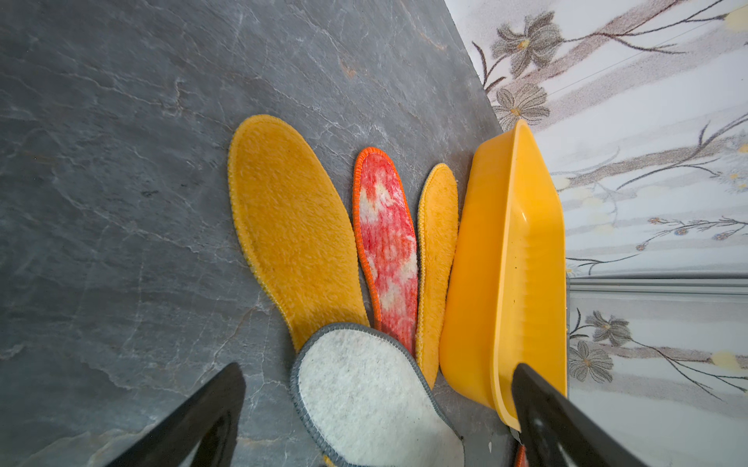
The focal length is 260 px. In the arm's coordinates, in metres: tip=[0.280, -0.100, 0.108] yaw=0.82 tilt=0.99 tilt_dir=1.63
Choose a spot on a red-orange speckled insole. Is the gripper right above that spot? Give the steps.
Red-orange speckled insole: pixel (383, 222)
Going straight down, the gripper lands at: (268, 339)
Error right in the picture: about 0.092 m
Error up in the picture: about 0.080 m
Picture right, in the arm's axes = (cos(yaw), sin(yaw)) = (cos(0.82), sin(0.82)) = (0.682, 0.731)
Picture up, in the arm's axes = (-sin(yaw), cos(yaw)) = (-0.731, 0.682)
Move = error right * picture right + error up * picture up = 0.092 * (0.682, 0.731) + 0.080 * (-0.731, 0.682) = (0.004, 0.122) m
Goal = tip + move = (0.280, -0.100) + (0.004, 0.122) = (0.284, 0.022) m
Length of the move = sqrt(0.004^2 + 0.122^2) = 0.122 m
Lined up (within 0.02 m)? 0.122 >= 0.02, so no
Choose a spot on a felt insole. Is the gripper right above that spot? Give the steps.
Felt insole: pixel (372, 417)
Going straight down, the gripper lands at: (268, 339)
Error right in the picture: about 0.069 m
Error up in the picture: about -0.055 m
Picture right, in the arm's axes = (cos(yaw), sin(yaw)) = (cos(0.82), sin(0.82)) = (0.682, 0.731)
Picture up, in the arm's axes = (-sin(yaw), cos(yaw)) = (-0.731, 0.682)
Move = error right * picture right + error up * picture up = 0.069 * (0.682, 0.731) + (-0.055) * (-0.731, 0.682) = (0.087, 0.013) m
Goal = tip + move = (0.280, -0.100) + (0.087, 0.013) = (0.367, -0.087) m
Length of the move = sqrt(0.087^2 + 0.013^2) = 0.088 m
Lined up (within 0.02 m)? 0.088 >= 0.02, so no
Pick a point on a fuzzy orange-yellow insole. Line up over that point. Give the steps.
Fuzzy orange-yellow insole: pixel (437, 205)
Going straight down, the gripper lands at: (268, 339)
Error right in the picture: about 0.182 m
Error up in the picture: about 0.114 m
Picture right, in the arm's axes = (cos(yaw), sin(yaw)) = (cos(0.82), sin(0.82)) = (0.682, 0.731)
Picture up, in the arm's axes = (-sin(yaw), cos(yaw)) = (-0.731, 0.682)
Move = error right * picture right + error up * picture up = 0.182 * (0.682, 0.731) + 0.114 * (-0.731, 0.682) = (0.041, 0.211) m
Goal = tip + move = (0.280, -0.100) + (0.041, 0.211) = (0.321, 0.111) m
Length of the move = sqrt(0.041^2 + 0.211^2) = 0.215 m
Lined up before moving (within 0.02 m)? 0.215 >= 0.02, so no
